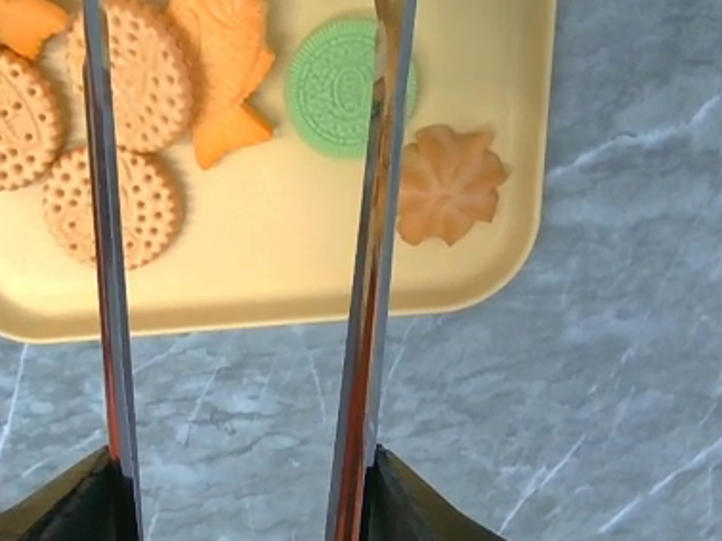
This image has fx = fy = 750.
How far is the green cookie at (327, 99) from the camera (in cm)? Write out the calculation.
Physical size ≈ 4.2 cm
Edges: (322, 151), (337, 20)
Apparent size = sqrt((337 - 322)^2 + (151 - 20)^2) = 132 px
Depth = focal length * physical size / apparent size = 750 * 4.2 / 132 = 23.9 cm
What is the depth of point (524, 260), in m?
0.273
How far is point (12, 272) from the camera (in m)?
0.291
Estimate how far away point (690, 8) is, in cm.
24.6
